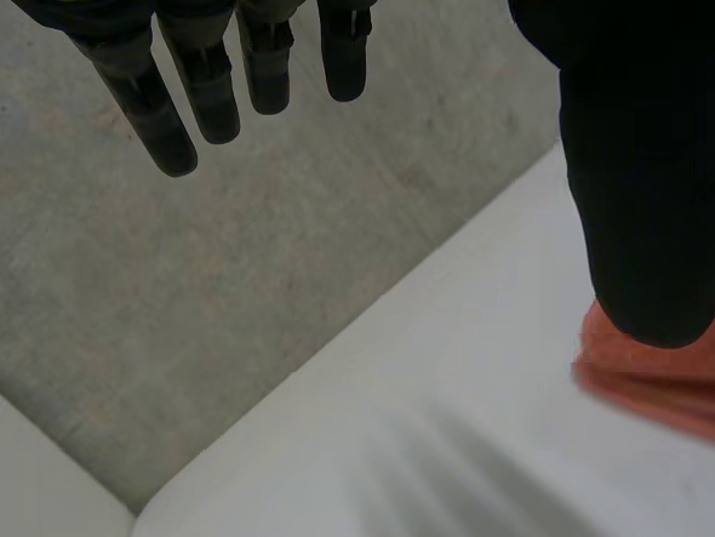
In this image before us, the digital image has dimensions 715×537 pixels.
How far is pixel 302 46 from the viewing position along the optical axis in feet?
2.13

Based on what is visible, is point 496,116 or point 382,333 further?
point 496,116

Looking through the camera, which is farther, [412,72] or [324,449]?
[412,72]

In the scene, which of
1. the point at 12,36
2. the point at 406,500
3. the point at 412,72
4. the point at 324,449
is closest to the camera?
the point at 406,500

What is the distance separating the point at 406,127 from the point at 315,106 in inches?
5.31

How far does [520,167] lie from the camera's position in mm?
745

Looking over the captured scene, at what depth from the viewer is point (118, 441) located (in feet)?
2.05

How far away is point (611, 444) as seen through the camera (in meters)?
0.25

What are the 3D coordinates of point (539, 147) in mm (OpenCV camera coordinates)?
(288, -192, 751)

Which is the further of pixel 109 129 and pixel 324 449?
pixel 109 129

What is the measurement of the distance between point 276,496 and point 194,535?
4.39 inches

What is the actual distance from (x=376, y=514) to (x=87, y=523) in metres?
0.40

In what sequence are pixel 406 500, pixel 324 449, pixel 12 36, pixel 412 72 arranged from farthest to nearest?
pixel 412 72 > pixel 12 36 > pixel 324 449 > pixel 406 500

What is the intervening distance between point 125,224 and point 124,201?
29 millimetres

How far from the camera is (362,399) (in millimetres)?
472

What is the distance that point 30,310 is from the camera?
589 millimetres

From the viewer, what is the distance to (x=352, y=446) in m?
0.41

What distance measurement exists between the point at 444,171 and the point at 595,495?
54.6cm

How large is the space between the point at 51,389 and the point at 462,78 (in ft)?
2.32

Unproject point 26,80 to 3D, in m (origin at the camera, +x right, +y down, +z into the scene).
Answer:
(-0.395, -0.224, 0.570)

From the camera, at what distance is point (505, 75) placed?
0.73 m

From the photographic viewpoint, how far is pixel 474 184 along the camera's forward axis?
2.386 feet

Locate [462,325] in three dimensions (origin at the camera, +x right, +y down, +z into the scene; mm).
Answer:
(102, 56, 464)
